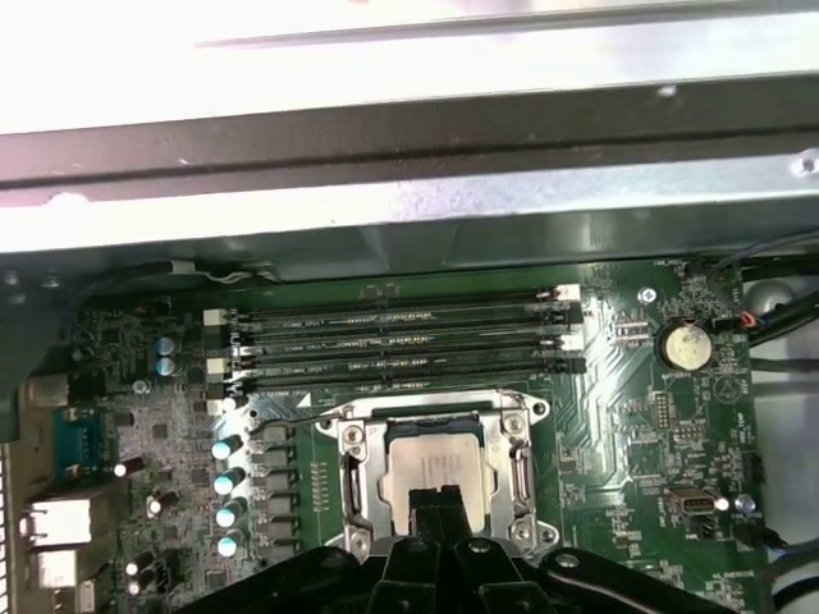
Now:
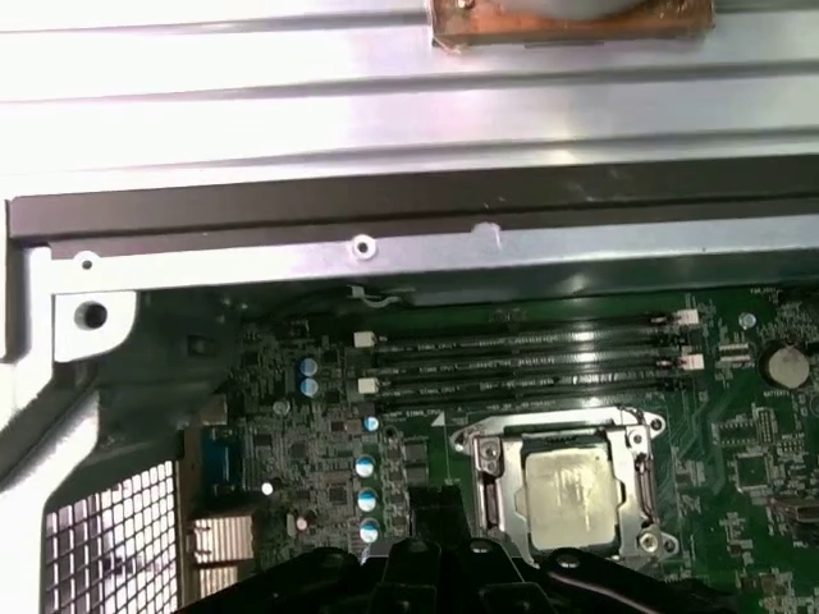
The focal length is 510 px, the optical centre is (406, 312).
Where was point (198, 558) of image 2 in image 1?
[36, 541]
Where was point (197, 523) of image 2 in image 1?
[35, 506]
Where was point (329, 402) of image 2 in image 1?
[191, 382]
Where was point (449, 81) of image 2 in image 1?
[335, 35]
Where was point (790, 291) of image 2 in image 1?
[696, 262]
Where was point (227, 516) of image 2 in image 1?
[68, 498]
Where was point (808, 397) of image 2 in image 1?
[712, 379]
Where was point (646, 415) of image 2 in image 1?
[528, 398]
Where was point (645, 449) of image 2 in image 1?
[523, 435]
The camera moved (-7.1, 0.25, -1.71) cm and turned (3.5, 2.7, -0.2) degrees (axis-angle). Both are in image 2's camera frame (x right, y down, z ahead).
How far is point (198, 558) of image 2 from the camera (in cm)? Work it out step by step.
Match in image 1: (36, 541)
Lens distortion: small
With the camera's turn undone = (36, 541) rotated by (-3.5, -2.7, 0.2) degrees = (-15, 588)
Disparity in x = -15 - 198 = -213 px
Pixels from centre = -15 - 406 = -421 px
Depth = (focal length × move right - pixels from centre × move ahead) / disparity = (510 × (-7.1) - (-421) × (-1.71)) / (-213) = (-3621 - 719.91) / (-213) = -4340.91 / (-213) = 20.4 cm
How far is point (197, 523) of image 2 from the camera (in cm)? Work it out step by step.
Match in image 1: (35, 506)
Lens distortion: small
With the camera's turn undone = (35, 506) rotated by (-3.5, -2.7, 0.2) degrees = (-14, 549)
Disparity in x = -14 - 197 = -211 px
Pixels from centre = -14 - 406 = -420 px
Depth = (focal length × move right - pixels from centre × move ahead) / disparity = (510 × (-7.1) - (-420) × (-1.71)) / (-211) = (-3621 - 718.2) / (-211) = -4339.2 / (-211) = 20.6 cm
